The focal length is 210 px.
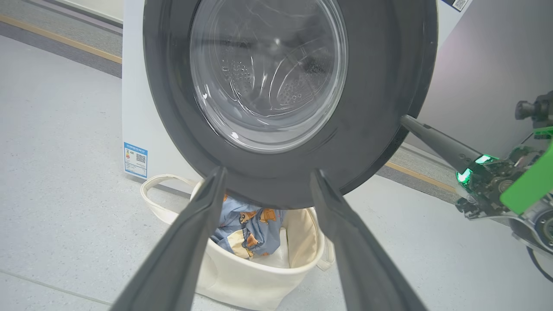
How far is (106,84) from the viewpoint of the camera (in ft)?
3.531

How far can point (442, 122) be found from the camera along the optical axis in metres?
1.358

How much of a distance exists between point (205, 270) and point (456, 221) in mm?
1352

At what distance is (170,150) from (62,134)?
505 millimetres

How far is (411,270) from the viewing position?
0.754 m

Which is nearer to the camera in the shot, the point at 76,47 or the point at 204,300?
the point at 204,300

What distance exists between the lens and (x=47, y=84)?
35.76 inches

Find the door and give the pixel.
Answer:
[380, 108]

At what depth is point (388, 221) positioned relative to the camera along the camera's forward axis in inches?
36.86

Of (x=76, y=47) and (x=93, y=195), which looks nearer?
(x=93, y=195)

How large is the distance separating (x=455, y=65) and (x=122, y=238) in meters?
1.727

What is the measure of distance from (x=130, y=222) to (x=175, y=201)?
129 millimetres

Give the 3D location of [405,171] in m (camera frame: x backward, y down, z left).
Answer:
(-1.267, 0.121, -0.783)

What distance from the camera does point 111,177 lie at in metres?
0.657

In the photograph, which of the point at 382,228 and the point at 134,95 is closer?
the point at 134,95

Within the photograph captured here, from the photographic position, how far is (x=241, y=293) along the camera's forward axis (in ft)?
1.431

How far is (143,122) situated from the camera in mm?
528

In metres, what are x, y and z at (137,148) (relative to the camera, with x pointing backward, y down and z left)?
(-0.579, -0.008, 0.381)
